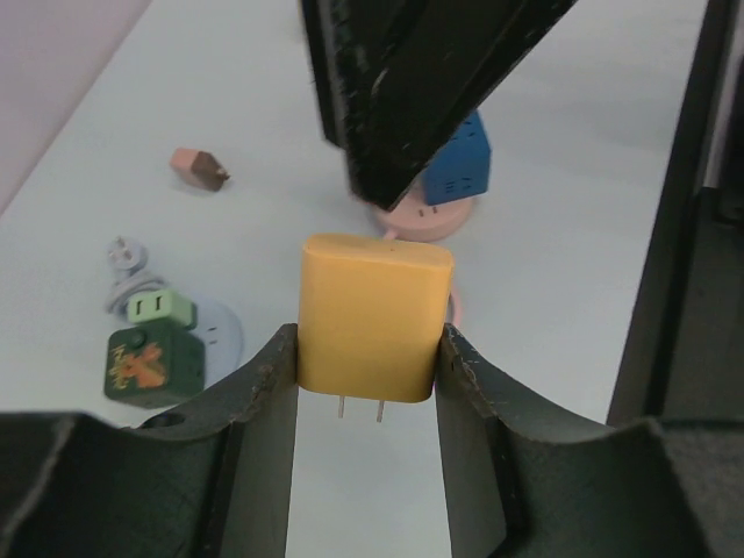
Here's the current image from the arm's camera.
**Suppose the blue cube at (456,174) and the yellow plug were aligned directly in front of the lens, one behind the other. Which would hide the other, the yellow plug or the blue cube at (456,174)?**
The yellow plug.

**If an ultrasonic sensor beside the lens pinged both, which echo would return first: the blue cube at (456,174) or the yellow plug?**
The yellow plug.

